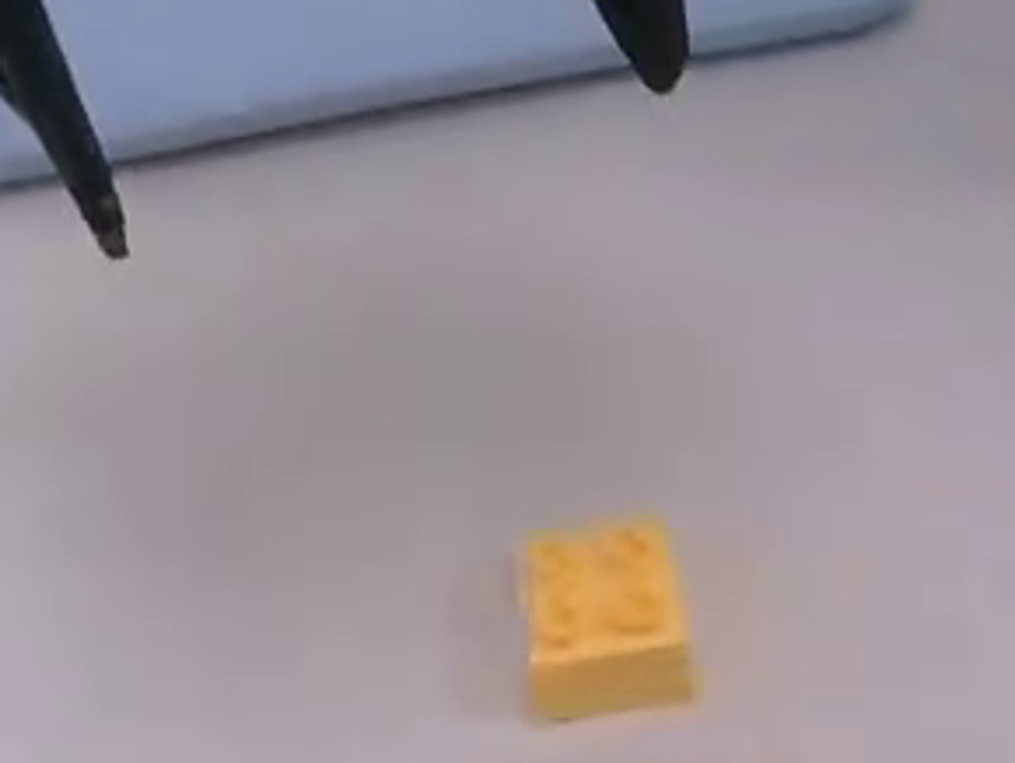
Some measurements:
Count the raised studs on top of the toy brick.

Four

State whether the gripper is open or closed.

Open

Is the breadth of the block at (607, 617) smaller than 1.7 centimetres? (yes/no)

no

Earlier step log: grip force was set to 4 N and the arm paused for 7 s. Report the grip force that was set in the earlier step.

4 N

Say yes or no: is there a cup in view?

No

